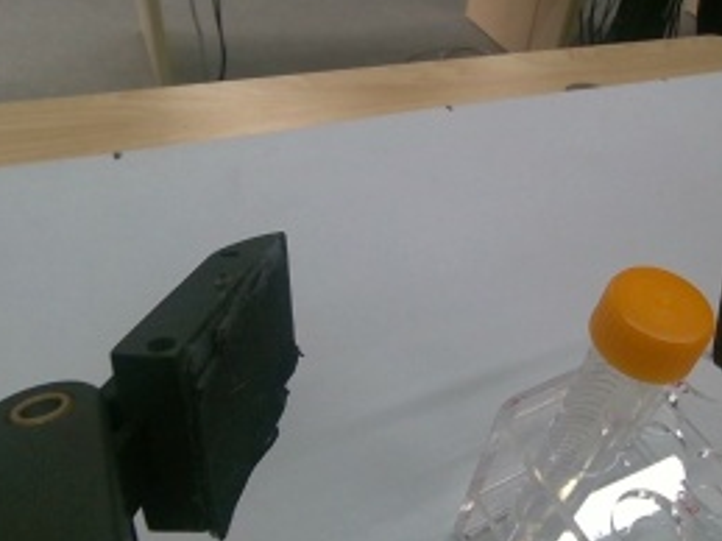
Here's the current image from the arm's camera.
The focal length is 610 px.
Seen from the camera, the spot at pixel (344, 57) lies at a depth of 195.4 centimeters.
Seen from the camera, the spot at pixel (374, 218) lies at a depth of 30.8 centimeters.
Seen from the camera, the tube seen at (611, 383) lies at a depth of 11.2 centimeters.
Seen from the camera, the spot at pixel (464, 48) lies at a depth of 207.7 centimeters.
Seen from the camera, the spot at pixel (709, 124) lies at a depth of 40.8 centimeters.
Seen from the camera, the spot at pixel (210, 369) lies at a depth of 7.2 centimeters.
